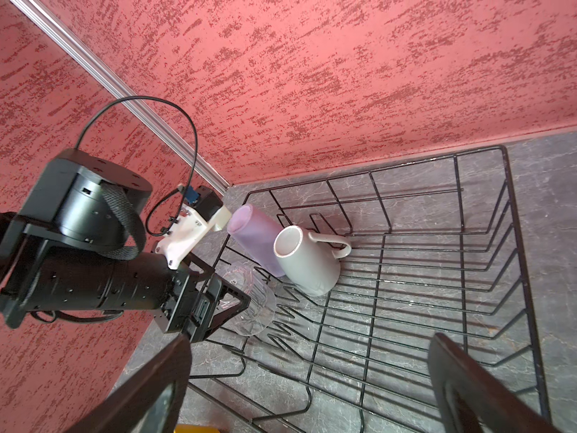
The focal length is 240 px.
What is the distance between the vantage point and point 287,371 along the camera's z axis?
39.4 centimetres

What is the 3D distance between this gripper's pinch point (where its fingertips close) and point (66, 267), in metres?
0.223

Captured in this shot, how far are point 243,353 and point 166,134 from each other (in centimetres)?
64.7

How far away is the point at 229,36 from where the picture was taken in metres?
0.458

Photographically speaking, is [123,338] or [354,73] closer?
[354,73]

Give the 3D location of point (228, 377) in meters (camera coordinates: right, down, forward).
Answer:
(-0.106, 0.272, 0.455)

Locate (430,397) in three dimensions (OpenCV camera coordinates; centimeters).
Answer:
(16.7, 19.8, 27.6)

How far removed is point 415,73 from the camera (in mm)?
381

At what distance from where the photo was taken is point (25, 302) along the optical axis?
0.659 feet

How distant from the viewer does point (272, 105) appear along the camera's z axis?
552 millimetres

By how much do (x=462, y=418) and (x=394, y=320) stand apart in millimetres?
289

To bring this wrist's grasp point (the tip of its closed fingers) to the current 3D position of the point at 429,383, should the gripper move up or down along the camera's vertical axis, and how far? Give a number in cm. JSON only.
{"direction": "down", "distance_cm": 13.8}

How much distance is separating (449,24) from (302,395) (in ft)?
1.759

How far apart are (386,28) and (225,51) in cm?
30.6

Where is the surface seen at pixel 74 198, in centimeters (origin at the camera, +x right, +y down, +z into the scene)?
(-16.7, -1.3, 20.3)

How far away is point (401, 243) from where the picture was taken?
1.304 ft

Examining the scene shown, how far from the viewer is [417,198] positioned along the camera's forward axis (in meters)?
0.425

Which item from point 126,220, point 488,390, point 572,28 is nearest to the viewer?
point 488,390

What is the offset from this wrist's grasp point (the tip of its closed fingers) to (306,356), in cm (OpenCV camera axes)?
(2.2, 15.9, 29.3)

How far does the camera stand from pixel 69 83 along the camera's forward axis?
635 millimetres

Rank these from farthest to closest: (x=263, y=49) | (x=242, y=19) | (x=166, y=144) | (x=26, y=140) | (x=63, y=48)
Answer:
(x=166, y=144) → (x=63, y=48) → (x=26, y=140) → (x=263, y=49) → (x=242, y=19)

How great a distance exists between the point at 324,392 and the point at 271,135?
527mm

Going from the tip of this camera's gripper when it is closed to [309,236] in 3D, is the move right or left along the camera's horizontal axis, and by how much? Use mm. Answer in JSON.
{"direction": "right", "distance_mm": 25}

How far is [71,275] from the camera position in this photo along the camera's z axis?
0.709 feet

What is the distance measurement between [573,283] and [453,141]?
0.944ft

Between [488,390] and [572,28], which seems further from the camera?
[572,28]
